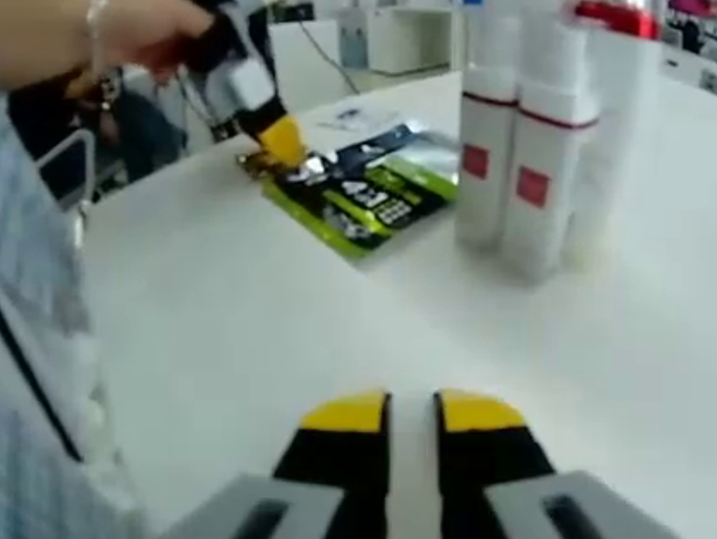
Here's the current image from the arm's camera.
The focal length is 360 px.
Pixel column 678, row 123 is how far from pixel column 318, row 26?
A) 35.7 cm
B) 62.3 cm
C) 190.5 cm
D) 109.0 cm
Answer: C
Pixel column 293, row 161 is how far from pixel column 582, row 169?
A) 19.8 cm
B) 37.4 cm
Answer: A
Pixel column 571, row 235 is how far from pixel column 621, row 223?
A) 1.0 cm
B) 7.8 cm
C) 2.0 cm
D) 3.9 cm
Answer: B
What's the depth to pixel column 293, row 161?
A) 103.8 cm
B) 51.6 cm
C) 25.6 cm
D) 209.0 cm
Answer: C
Estimate the camera's range to pixel column 621, row 223.
A) 18.5 cm
B) 39.7 cm
Answer: A
From where this photo was taken, how far away is pixel column 318, row 26?
A) 167.2 cm
B) 284.7 cm
Answer: A
Depth reading at pixel column 425, row 26?
A) 473.0 cm
B) 280.0 cm
Answer: B
